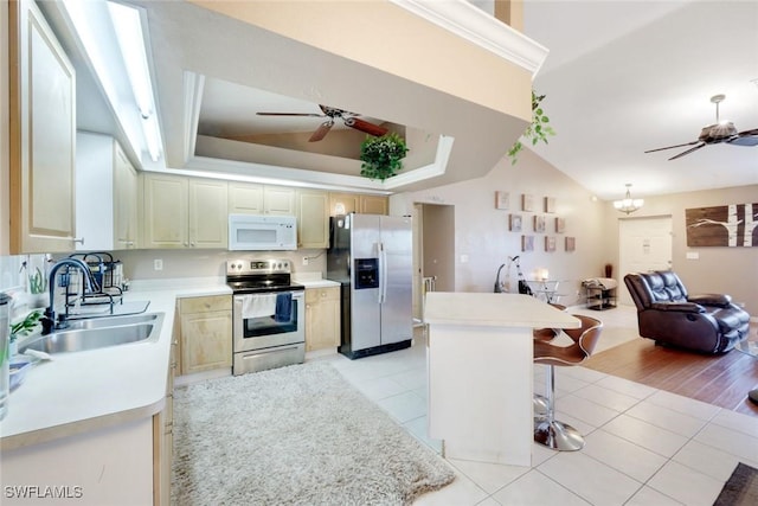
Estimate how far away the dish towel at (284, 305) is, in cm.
357.8
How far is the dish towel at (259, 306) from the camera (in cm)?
343.0
